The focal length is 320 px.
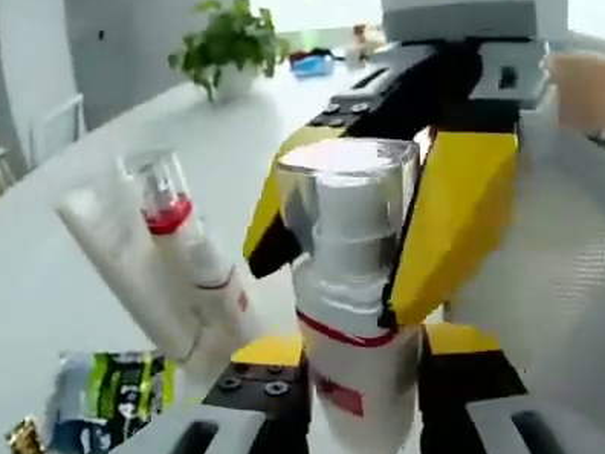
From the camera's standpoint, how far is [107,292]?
34.2cm

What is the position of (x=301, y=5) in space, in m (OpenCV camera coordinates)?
(-0.067, -1.586, 1.959)

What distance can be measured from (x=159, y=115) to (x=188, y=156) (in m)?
0.507

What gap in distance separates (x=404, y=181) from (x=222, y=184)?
48.5cm

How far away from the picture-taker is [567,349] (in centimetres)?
18.7

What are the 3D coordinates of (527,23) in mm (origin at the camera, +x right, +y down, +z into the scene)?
(93, -84, 91)

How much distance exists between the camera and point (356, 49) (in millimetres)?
1183

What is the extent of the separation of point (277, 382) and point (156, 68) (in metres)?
3.146

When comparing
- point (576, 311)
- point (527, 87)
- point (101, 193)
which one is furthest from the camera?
point (576, 311)

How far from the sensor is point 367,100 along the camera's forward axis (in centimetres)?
10.6

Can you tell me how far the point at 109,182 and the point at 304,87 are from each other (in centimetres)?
93.4

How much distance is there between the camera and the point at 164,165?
0.206 m

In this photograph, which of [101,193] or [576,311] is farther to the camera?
[576,311]

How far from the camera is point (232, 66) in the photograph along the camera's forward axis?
87.7cm

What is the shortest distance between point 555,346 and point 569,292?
0.214 feet

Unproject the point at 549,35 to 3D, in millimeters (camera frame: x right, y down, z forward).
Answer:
(1686, -1292, 1464)

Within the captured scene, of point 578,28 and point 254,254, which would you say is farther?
point 578,28

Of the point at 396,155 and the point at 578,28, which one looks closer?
the point at 396,155

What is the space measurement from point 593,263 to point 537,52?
0.281 meters

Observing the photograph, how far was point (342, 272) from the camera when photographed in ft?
0.212

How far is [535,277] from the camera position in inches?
9.98

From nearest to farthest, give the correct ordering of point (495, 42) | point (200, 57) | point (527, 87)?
point (527, 87) → point (495, 42) → point (200, 57)

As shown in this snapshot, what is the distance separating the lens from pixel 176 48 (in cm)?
237.0
